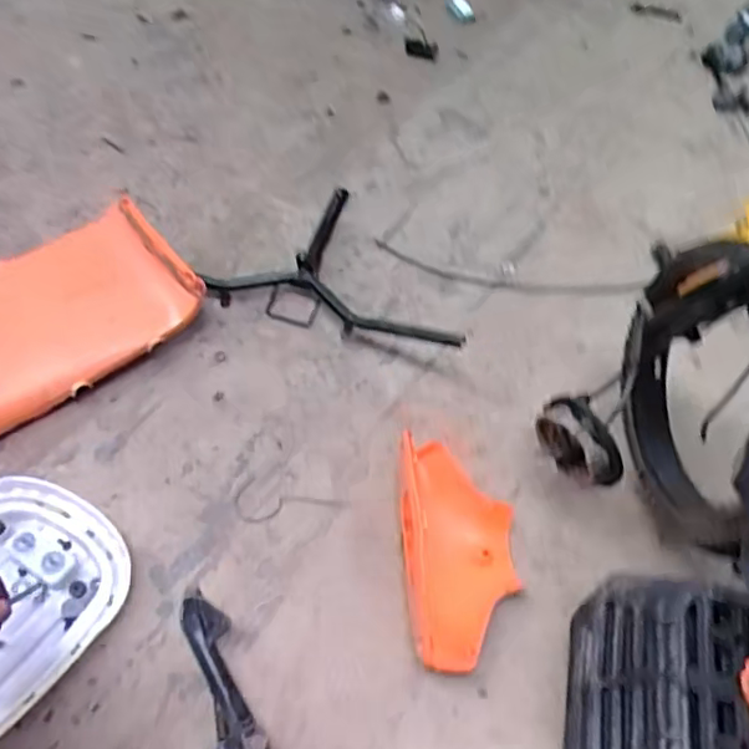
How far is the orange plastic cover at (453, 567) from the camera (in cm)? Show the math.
Endpoints: (437, 442), (464, 674)
Physical size ≈ 29.2 cm
Size in pixels = sqrt((464 - 437)^2 + (674 - 442)^2) = 234 px
Focal length ≈ 720 px
Distance from the camera = focal length * physical size / size in pixels = 720 * 29.2 / 234 = 89.8 cm
